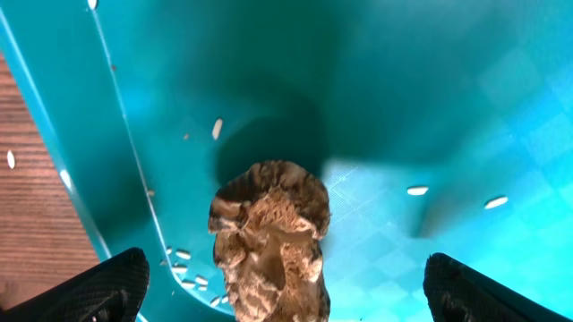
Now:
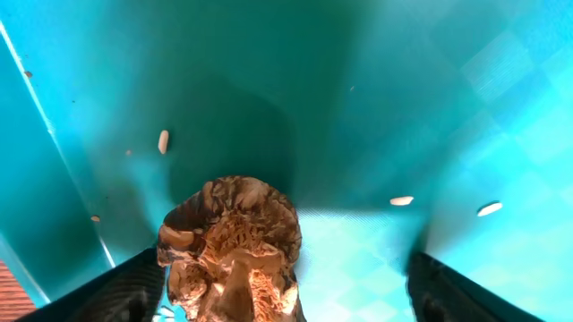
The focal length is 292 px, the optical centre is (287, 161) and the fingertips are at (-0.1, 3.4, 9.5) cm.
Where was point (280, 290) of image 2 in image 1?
[309, 260]
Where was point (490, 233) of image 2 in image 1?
[494, 224]
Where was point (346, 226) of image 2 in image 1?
[365, 192]
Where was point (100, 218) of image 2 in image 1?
[155, 191]
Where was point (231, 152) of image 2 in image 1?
[273, 137]
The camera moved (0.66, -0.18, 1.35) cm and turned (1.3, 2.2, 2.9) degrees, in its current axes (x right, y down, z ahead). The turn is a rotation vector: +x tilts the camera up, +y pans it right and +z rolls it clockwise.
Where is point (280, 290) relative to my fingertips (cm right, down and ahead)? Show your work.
Match in image 1: (309, 260)
Lens distortion: small
Without the rotation = (309, 260) rotated by (-1.3, -2.2, -2.9) degrees = (303, 266)
Disparity in y = 266 - 290 = -24 px
Pixels from centre = 266 - 161 = 105 px
Depth = (focal length · move down - pixels from centre · move ahead) / disparity = (292 · (-0.18) - 105 · 1.35) / (-24) = (-52.56 - 141.75) / (-24) = -194.31 / (-24) = 8.1 cm
Right of the camera = (x - centre x) · depth / focal length = (280 - 287) · 8.1 / 292 = -0.2 cm
Down from the camera = (y - centre y) · depth / focal length = (290 - 161) · 8.1 / 292 = 3.6 cm
From the fingertips = (right, down, depth) - fingertips = (-0.2, 3.6, 8.1) - (-0.1, 3.4, 9.5) = (-0.1, 0.2, -1.4) cm
Is that point where the fingertips would close? yes
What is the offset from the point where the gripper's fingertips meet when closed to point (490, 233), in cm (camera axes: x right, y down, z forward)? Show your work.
Match in image 1: (494, 224)
Lens distortion: small
Without the rotation = (494, 224) rotated by (-1.3, -2.2, -2.9) degrees = (481, 219)
Disparity in y = 219 - 233 = -14 px
Pixels from centre = 219 - 161 = 58 px
Depth = (focal length · move down - pixels from centre · move ahead) / disparity = (292 · (-0.18) - 58 · 1.35) / (-14) = (-52.56 - 78.3) / (-14) = -130.86 / (-14) = 9.3 cm
Right of the camera = (x - centre x) · depth / focal length = (490 - 287) · 9.3 / 292 = 6.5 cm
Down from the camera = (y - centre y) · depth / focal length = (233 - 161) · 9.3 / 292 = 2.3 cm
From the fingertips = (right, down, depth) - fingertips = (6.5, 2.3, 9.3) - (-0.1, 3.4, 9.5) = (6.6, -1.1, -0.2) cm
Is that point where the fingertips would close? no
